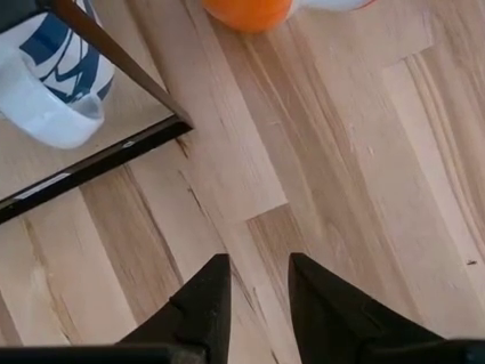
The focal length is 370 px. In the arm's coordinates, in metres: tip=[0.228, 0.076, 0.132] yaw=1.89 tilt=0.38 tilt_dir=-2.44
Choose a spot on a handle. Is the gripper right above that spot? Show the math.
Handle: at (62, 124)
Going straight down, the gripper lands at: (275, 232)
Gap right in the image ≈ -0.071 m
Gap up in the image ≈ 0.047 m
Image right, in the arm's axes = (cos(yaw), sin(yaw)) = (cos(1.89), sin(1.89)) = (-0.314, 0.949)
Image up, in the arm's axes = (-sin(yaw), cos(yaw)) = (-0.949, -0.314)
Move = gap right × image right + gap up × image up = -0.071 × (-0.314, 0.949) + 0.047 × (-0.949, -0.314) = (-0.022, -0.082) m
Target = tip + move = (0.228, 0.076) + (-0.022, -0.082) = (0.206, -0.006) m
Distance to move = √((-0.022)² + (-0.082)²) = 0.085 m
Lined up (within 0.02 m)? 0.085 ≥ 0.02, so no
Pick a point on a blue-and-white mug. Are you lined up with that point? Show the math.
Blue-and-white mug: at (33, 78)
Going straight down, the gripper lands at: (275, 232)
Gap right in the image ≈ -0.075 m
Gap up in the image ≈ 0.060 m
Image right, in the arm's axes = (cos(yaw), sin(yaw)) = (cos(1.89), sin(1.89)) = (-0.314, 0.949)
Image up, in the arm's axes = (-sin(yaw), cos(yaw)) = (-0.949, -0.314)
Move = gap right × image right + gap up × image up = -0.075 × (-0.314, 0.949) + 0.060 × (-0.949, -0.314) = (-0.033, -0.090) m
Target = tip + move = (0.228, 0.076) + (-0.033, -0.090) = (0.195, -0.014) m
Distance to move = √((-0.033)² + (-0.090)²) = 0.096 m
Lined up (within 0.02 m)? 0.096 ≥ 0.02, so no
